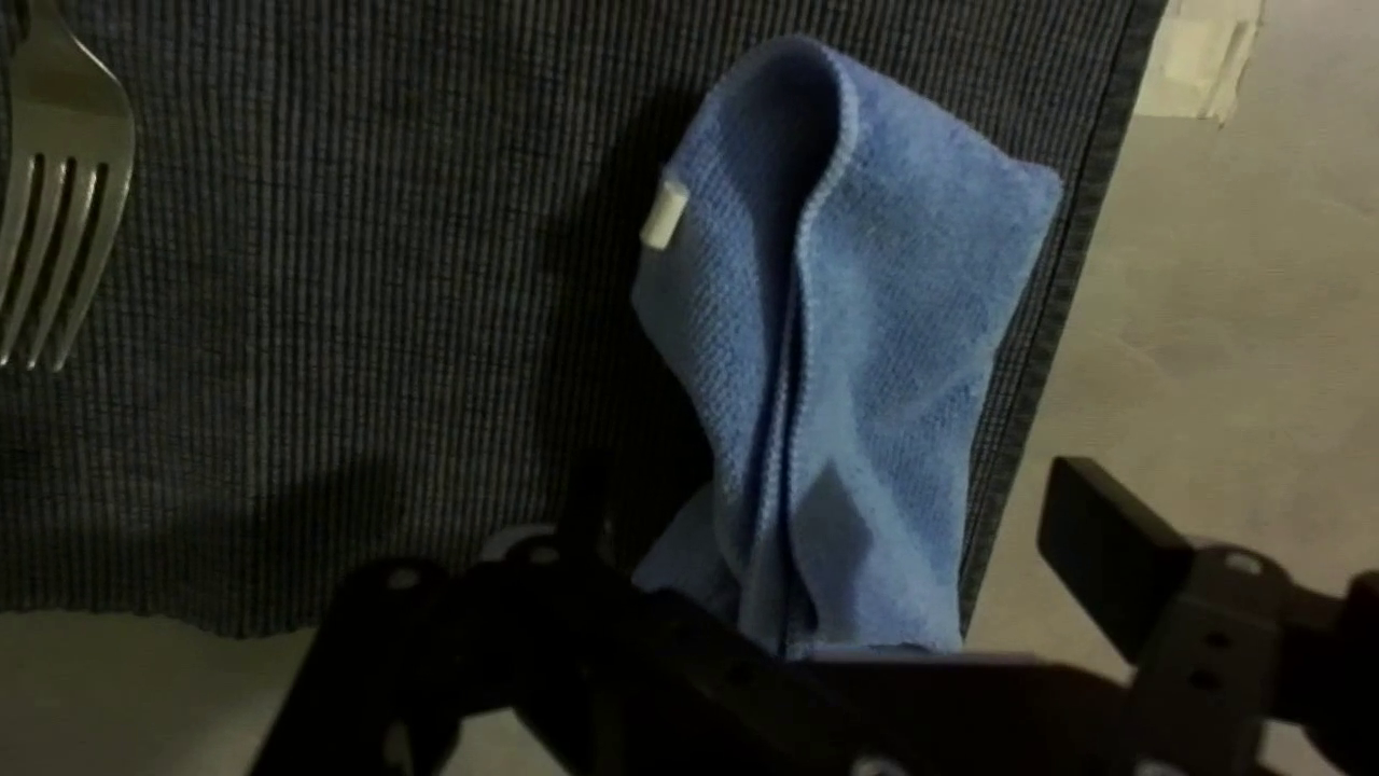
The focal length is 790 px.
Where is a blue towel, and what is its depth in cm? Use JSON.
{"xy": [825, 294], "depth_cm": 16.4}
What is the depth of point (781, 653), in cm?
17.6
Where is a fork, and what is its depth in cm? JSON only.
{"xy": [69, 100], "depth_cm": 17.5}
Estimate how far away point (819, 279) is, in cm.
16.2
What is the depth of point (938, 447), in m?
0.195
